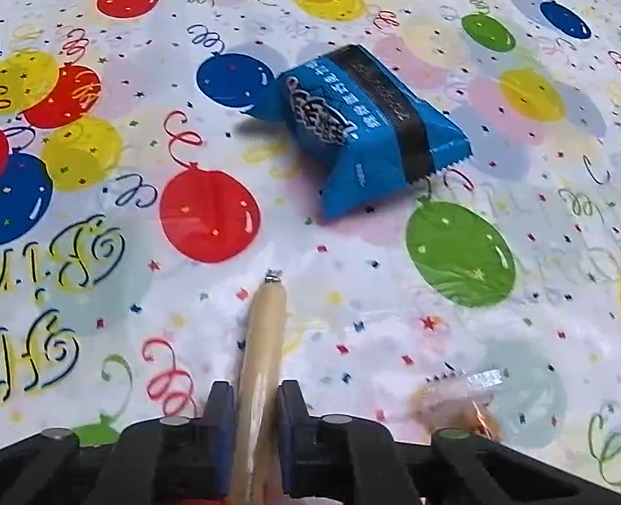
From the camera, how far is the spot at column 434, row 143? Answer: 212 millimeters
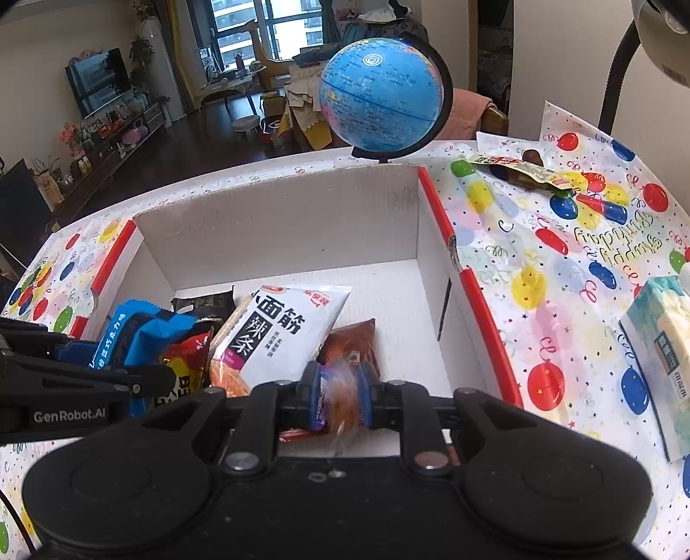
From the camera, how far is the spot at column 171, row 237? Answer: 287 millimeters
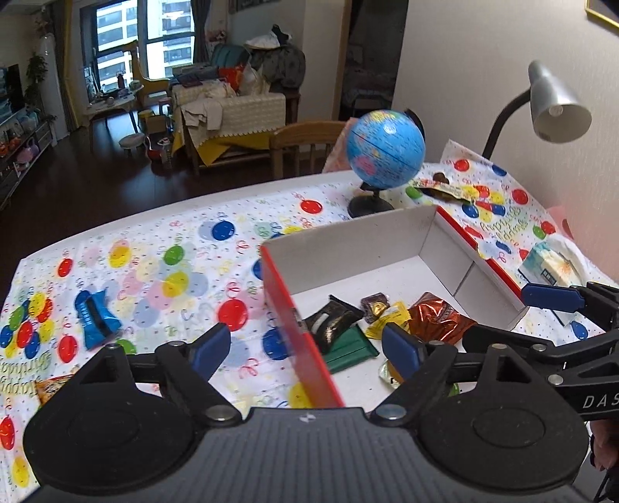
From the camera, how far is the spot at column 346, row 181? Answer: 647 millimeters
